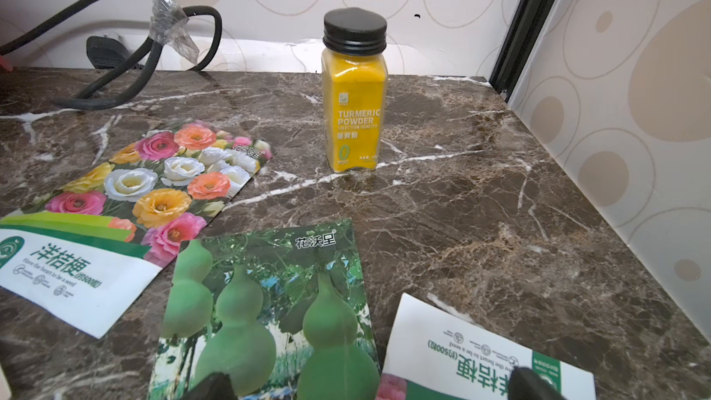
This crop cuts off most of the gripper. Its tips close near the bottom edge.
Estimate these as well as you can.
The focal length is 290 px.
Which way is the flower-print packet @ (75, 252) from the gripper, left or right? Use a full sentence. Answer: To bring the tool in line with the flower-print packet @ (75, 252), nudge it left.
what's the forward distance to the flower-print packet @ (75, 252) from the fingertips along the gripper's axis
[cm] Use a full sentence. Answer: The flower-print packet @ (75, 252) lies ahead of the gripper tips, along the gripper axis, by 9.1 centimetres.
